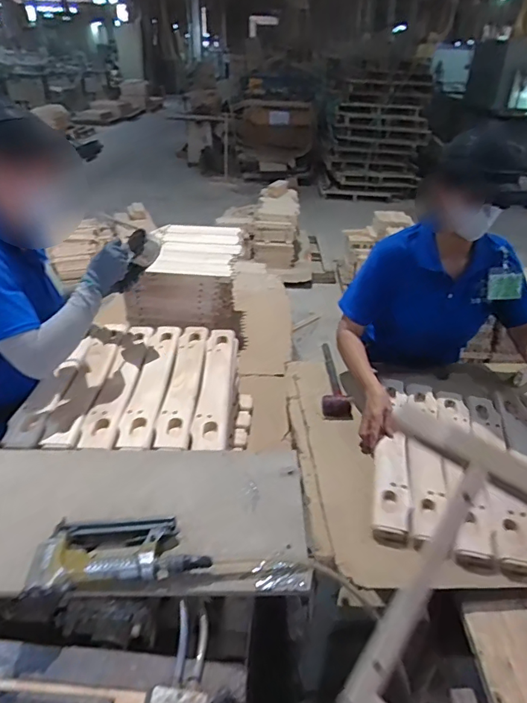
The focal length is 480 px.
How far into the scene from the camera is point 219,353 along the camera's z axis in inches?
50.47

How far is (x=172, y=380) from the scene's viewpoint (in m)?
1.146

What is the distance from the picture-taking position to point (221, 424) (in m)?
1.048

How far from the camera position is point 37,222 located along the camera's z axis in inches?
44.88

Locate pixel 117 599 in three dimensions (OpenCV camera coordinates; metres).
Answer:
(-0.208, 0.353, 0.686)

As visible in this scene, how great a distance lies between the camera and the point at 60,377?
1139mm

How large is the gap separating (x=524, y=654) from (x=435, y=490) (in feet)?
0.962

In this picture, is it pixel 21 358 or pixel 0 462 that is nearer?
pixel 0 462

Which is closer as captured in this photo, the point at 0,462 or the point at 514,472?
the point at 514,472

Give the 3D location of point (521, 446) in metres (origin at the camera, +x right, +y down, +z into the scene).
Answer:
(0.578, 0.213, 1.083)

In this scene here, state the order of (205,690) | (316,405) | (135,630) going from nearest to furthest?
(205,690)
(135,630)
(316,405)

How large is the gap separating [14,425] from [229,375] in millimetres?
493

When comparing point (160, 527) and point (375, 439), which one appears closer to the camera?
point (160, 527)

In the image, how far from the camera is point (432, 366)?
1.350m

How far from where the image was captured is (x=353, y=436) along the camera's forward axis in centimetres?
115.5

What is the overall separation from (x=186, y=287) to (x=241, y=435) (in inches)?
20.43

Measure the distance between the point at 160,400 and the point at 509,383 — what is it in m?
0.935

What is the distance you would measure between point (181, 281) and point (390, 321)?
0.641m

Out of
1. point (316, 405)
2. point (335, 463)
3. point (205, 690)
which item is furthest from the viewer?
point (316, 405)

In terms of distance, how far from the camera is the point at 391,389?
4.197 feet

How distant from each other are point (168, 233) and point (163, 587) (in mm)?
1335

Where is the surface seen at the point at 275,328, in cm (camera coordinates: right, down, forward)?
(5.1, -9.6, 198.7)

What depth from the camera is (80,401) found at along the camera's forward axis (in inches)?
42.39
